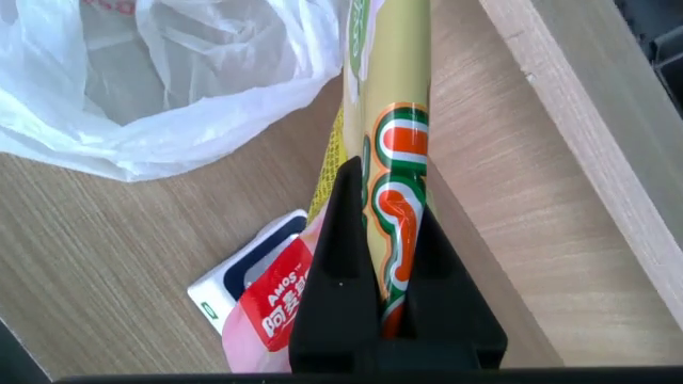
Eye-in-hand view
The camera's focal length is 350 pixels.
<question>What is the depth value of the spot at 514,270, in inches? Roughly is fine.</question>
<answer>About 19 inches</answer>
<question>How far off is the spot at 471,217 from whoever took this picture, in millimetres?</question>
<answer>About 491 millimetres</answer>
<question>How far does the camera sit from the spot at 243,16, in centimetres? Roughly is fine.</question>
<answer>About 33 centimetres</answer>
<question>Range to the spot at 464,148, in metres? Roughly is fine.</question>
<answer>About 0.44 metres</answer>
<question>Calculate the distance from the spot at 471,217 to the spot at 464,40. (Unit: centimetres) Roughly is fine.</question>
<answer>About 24 centimetres</answer>
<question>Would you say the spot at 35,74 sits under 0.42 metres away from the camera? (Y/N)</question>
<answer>Y</answer>
